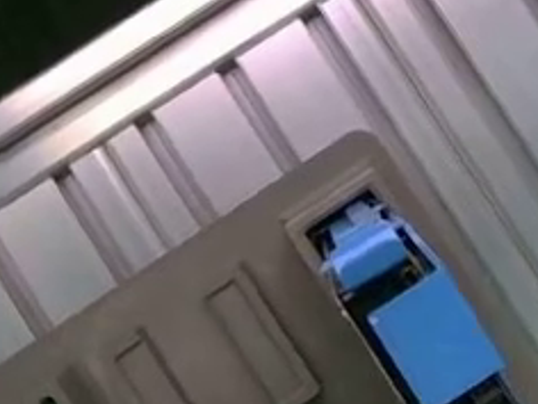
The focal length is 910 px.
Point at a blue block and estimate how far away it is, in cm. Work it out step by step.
Position in the image: (427, 329)
Edge pixels: (405, 292), (467, 391)
Span in pixels = √((467 − 405)² + (391 − 292)²) = 117 px
True span ≈ 2.6 cm
Distance = focal length × true span / span in pixels = 910 × 2.6 / 117 = 20.2 cm
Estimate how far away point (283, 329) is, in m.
0.34
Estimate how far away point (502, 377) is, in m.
0.20
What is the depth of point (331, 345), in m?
0.35
